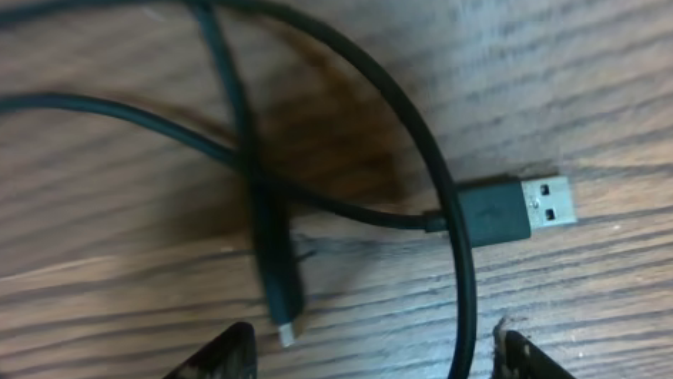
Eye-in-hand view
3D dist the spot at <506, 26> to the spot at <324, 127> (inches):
1.9
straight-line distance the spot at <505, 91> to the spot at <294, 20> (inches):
2.0
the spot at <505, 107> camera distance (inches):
4.2
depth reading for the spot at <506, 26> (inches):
4.1
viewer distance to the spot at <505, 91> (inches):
4.2
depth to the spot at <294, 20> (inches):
4.2
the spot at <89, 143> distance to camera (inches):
4.7
